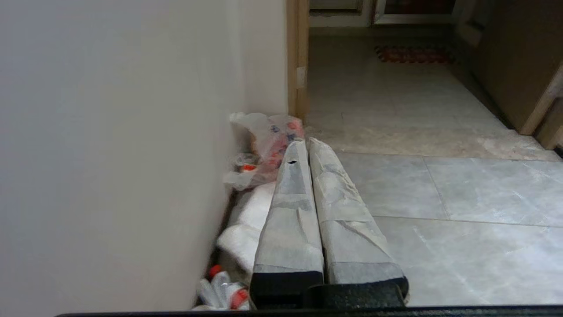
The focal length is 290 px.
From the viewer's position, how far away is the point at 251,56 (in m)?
1.050

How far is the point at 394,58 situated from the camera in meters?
2.220

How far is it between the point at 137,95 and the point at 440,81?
77.23 inches

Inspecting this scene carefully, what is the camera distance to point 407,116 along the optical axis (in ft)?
4.998

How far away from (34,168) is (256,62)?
87.7 cm

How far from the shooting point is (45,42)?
0.295m

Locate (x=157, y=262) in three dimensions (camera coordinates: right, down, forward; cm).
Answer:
(-23.6, 18.8, 54.0)

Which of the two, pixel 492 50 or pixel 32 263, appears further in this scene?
pixel 492 50

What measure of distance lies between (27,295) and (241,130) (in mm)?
809

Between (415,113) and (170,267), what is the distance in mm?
1434

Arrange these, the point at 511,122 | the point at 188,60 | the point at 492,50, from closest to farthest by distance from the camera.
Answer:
1. the point at 188,60
2. the point at 511,122
3. the point at 492,50

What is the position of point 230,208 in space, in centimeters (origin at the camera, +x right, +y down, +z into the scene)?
(-18.6, 16.2, 103.2)

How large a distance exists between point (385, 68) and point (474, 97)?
62.2 centimetres

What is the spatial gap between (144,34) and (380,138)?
1149mm

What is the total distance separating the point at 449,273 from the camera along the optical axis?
32.44 inches

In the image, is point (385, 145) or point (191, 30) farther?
point (385, 145)

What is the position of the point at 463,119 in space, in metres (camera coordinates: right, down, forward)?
(0.948, -0.228, 1.483)

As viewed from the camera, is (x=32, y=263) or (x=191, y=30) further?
(x=191, y=30)

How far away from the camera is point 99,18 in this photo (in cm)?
36.4

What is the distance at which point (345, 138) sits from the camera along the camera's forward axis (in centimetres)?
137.4

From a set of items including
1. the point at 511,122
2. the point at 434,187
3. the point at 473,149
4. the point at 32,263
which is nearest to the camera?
the point at 32,263

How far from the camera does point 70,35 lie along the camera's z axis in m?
0.324

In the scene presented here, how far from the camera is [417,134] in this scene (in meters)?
1.392
